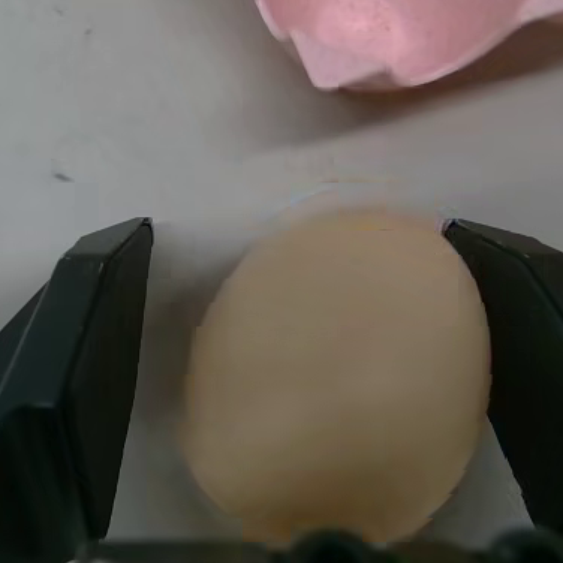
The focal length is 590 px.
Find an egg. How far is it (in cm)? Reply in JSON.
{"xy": [337, 378], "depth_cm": 7.4}
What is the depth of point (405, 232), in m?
0.091
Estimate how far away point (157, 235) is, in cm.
10.3
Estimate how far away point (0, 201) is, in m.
0.104
